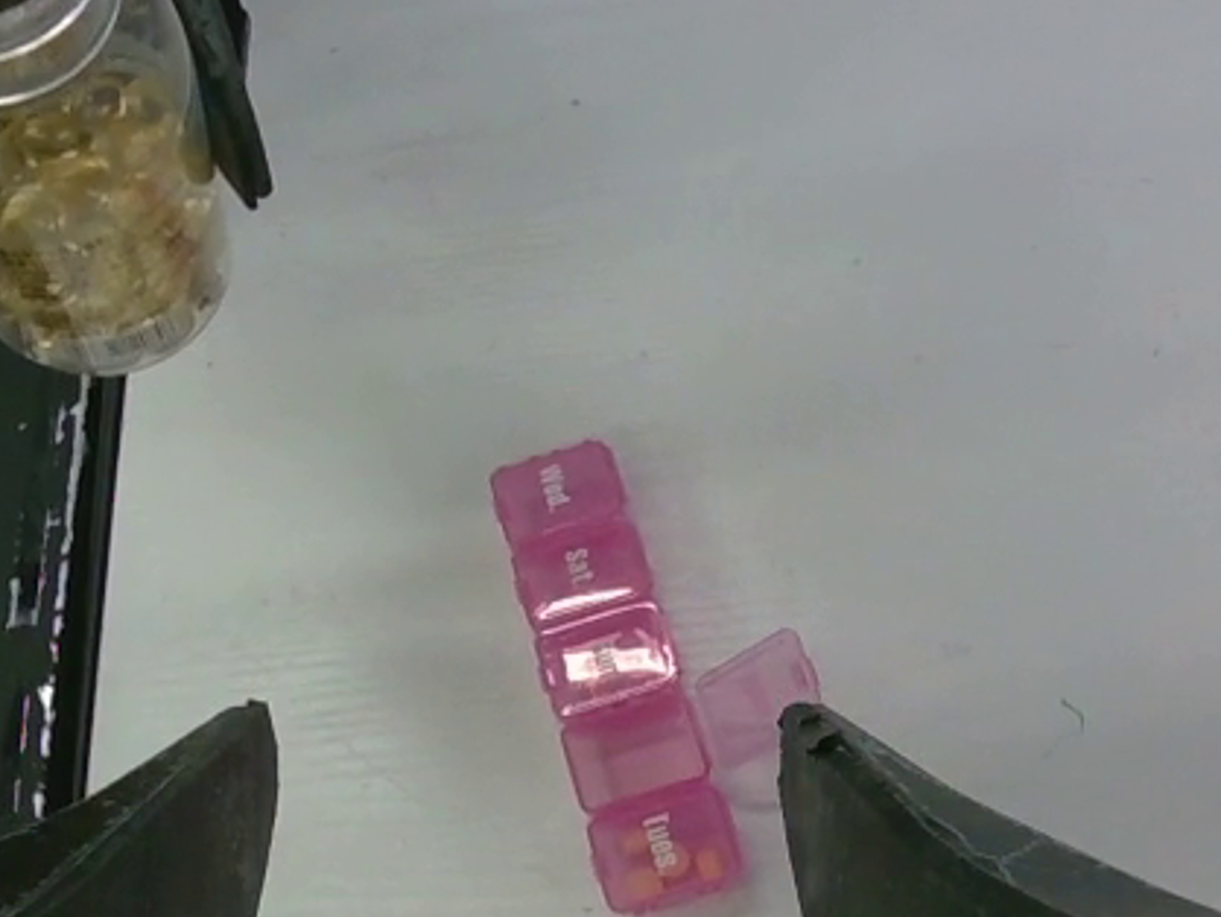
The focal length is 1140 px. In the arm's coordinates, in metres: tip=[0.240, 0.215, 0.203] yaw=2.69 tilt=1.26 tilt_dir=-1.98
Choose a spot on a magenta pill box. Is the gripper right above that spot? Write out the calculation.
Magenta pill box: at (641, 743)
Going straight down, the gripper lands at: (615, 890)
Offset right in the image ≈ 0.009 m
Offset up in the image ≈ 0.041 m
Image right, in the arm's axes = (cos(yaw), sin(yaw)) = (cos(2.69), sin(2.69)) = (-0.900, 0.436)
Image up, in the arm's axes = (-sin(yaw), cos(yaw)) = (-0.436, -0.900)
Move = offset right × image right + offset up × image up = 0.009 × (-0.900, 0.436) + 0.041 × (-0.436, -0.900) = (-0.026, -0.033) m
New position = tip + move = (0.240, 0.215) + (-0.026, -0.033) = (0.214, 0.182) m
Length of the move = √((-0.026)² + (-0.033)²) = 0.042 m
Lined up (within 0.02 m)? 0.042 ≥ 0.02, so no
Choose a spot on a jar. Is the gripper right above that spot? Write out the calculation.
Jar: at (10, 77)
Going straight down, the gripper lands at: (615, 890)
Offset right in the image ≈ -0.062 m
Offset up in the image ≈ 0.079 m
Image right, in the arm's axes = (cos(yaw), sin(yaw)) = (cos(2.69), sin(2.69)) = (-0.900, 0.436)
Image up, in the arm's axes = (-sin(yaw), cos(yaw)) = (-0.436, -0.900)
Move = offset right × image right + offset up × image up = -0.062 × (-0.900, 0.436) + 0.079 × (-0.436, -0.900) = (0.021, -0.098) m
New position = tip + move = (0.240, 0.215) + (0.021, -0.098) = (0.261, 0.117) m
Length of the move = √(0.021² + (-0.098)²) = 0.100 m
Lined up (within 0.02 m)? 0.100 ≥ 0.02, so no
